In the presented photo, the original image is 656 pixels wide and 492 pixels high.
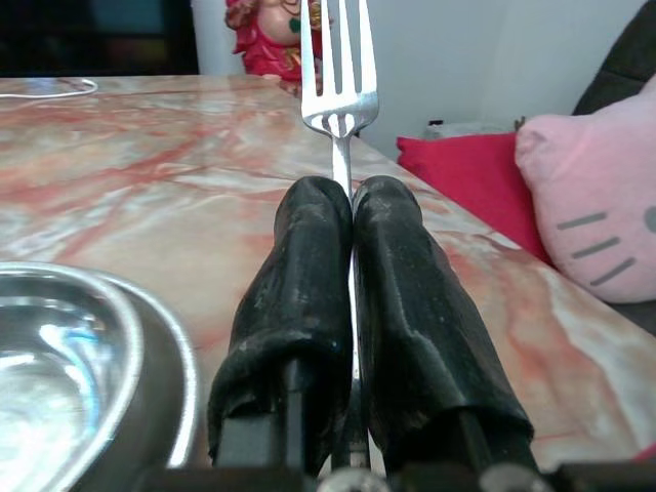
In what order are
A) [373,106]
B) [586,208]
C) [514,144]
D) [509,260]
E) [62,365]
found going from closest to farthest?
[373,106] < [62,365] < [509,260] < [586,208] < [514,144]

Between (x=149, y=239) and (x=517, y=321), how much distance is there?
0.851ft

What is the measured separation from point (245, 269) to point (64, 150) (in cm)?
29.2

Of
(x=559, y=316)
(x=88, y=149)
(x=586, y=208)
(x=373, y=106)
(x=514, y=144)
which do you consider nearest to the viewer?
(x=373, y=106)

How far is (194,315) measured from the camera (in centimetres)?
23.7

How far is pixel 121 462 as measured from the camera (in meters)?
0.13

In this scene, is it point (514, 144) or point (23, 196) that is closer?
point (23, 196)

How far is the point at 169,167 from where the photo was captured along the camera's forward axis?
40.5 cm

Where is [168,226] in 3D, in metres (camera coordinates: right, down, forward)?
(-0.120, -0.014, 0.316)

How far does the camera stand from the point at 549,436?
0.629 feet

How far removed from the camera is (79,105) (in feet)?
1.85

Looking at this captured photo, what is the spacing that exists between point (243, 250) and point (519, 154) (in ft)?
2.08

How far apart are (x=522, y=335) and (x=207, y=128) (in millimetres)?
426

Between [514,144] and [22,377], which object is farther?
[514,144]

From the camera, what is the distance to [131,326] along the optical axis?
0.17 meters

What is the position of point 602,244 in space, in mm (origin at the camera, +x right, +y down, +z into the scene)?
(453, 0, 652)

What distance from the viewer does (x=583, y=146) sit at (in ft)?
2.18

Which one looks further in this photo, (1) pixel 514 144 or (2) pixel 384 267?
(1) pixel 514 144

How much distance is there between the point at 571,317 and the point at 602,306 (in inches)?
1.24

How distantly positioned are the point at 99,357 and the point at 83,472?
56mm

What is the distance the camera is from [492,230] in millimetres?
355

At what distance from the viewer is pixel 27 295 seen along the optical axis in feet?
0.61

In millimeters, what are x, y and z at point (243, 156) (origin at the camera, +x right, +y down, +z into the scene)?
(-87, -96, 443)
